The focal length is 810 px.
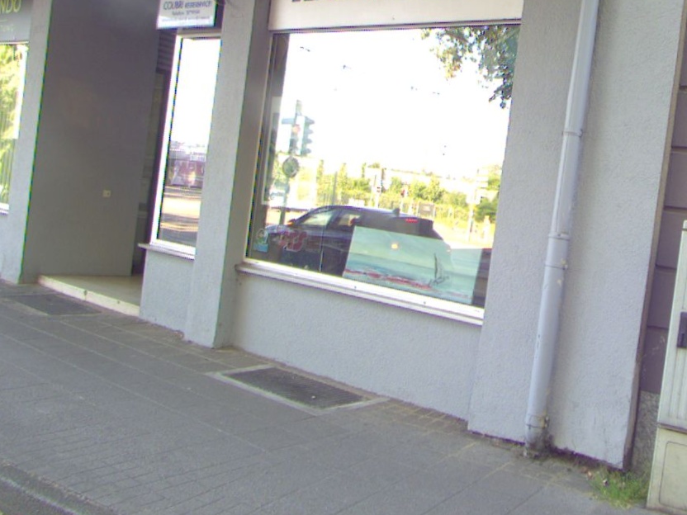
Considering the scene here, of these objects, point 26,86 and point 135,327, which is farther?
point 26,86

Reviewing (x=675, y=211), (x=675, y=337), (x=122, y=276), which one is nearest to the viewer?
(x=675, y=337)

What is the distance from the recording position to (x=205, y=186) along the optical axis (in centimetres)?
694

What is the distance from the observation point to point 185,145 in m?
7.50

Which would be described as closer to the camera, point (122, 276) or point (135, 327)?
point (135, 327)

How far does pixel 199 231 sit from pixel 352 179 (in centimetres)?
349

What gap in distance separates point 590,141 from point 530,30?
0.79 meters

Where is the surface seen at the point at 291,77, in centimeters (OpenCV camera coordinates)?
(-39, -138, 661)

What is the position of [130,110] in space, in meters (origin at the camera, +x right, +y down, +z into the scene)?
(-2.36, -1.61, 9.73)

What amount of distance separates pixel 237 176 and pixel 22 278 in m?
3.65

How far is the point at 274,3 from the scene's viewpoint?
6612 millimetres

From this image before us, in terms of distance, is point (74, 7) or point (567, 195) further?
point (74, 7)

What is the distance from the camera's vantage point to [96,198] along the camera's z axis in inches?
378

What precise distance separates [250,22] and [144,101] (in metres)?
3.55

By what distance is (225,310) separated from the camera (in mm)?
6752

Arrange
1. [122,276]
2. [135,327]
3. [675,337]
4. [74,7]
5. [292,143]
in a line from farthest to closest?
[122,276]
[74,7]
[135,327]
[292,143]
[675,337]

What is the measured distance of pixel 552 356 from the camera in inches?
174

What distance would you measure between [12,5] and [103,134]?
186 centimetres

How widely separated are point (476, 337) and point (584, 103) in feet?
5.21

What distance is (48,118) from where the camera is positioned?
9.12 meters

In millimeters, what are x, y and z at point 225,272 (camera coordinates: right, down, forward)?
(-909, 115, 6711)

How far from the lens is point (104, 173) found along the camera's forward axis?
9.64 metres

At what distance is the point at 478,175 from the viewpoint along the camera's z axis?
964 centimetres
